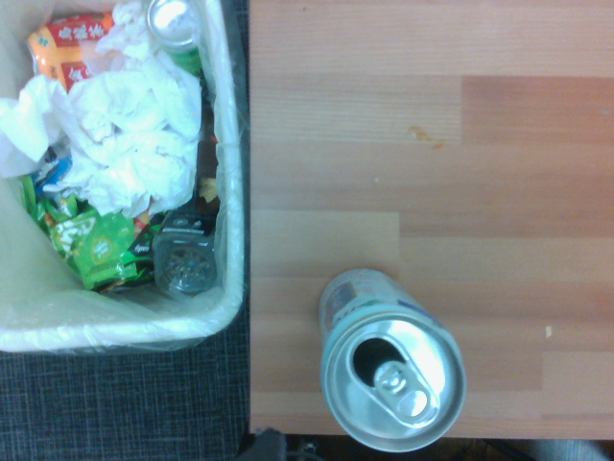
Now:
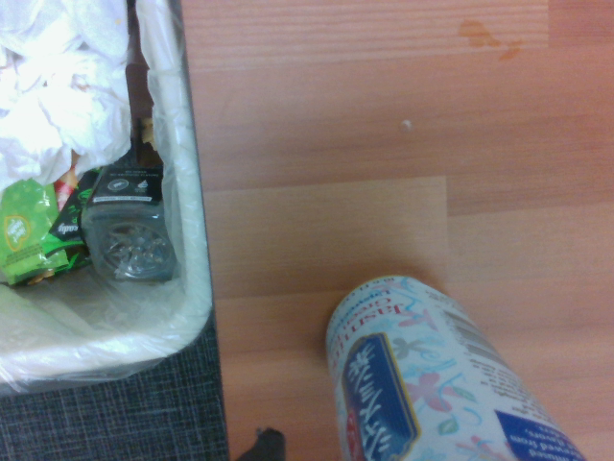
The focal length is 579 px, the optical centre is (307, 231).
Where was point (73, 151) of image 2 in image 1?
[151, 196]
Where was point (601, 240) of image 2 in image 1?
[493, 260]
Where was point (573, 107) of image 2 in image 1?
[475, 178]
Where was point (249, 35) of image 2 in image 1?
[289, 122]
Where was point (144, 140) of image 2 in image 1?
[200, 195]
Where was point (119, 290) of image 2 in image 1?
[172, 296]
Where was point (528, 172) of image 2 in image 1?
[448, 214]
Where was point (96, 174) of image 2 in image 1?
[163, 215]
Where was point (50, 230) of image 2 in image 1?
[128, 249]
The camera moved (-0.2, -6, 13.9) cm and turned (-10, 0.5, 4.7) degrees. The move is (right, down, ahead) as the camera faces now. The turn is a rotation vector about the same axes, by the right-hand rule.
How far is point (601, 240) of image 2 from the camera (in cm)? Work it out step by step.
Match in image 1: (493, 260)
Lens distortion: small
With the camera's turn undone = (493, 260) rotated by (10, -0.5, -4.7) degrees = (487, 143)
Parallax in x = 487 - 601 = -114 px
Pixels from centre = 487 - 307 = 180 px
Depth = (focal length · move right - pixels from centre · move ahead) / parallax = (579 · (-0.2) - 180 · 13.9) / (-114) = (-115.8 - 2502) / (-114) = -2617.8 / (-114) = 23.0 cm
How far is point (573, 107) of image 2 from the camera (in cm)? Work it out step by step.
Match in image 1: (475, 178)
Lens distortion: small
With the camera's turn undone = (475, 178) rotated by (10, -0.5, -4.7) degrees = (466, 60)
Parallax in x = 466 - 573 = -107 px
Pixels from centre = 466 - 307 = 159 px
Depth = (focal length · move right - pixels from centre · move ahead) / parallax = (579 · (-0.2) - 159 · 13.9) / (-107) = (-115.8 - 2210.1) / (-107) = -2325.9 / (-107) = 21.7 cm
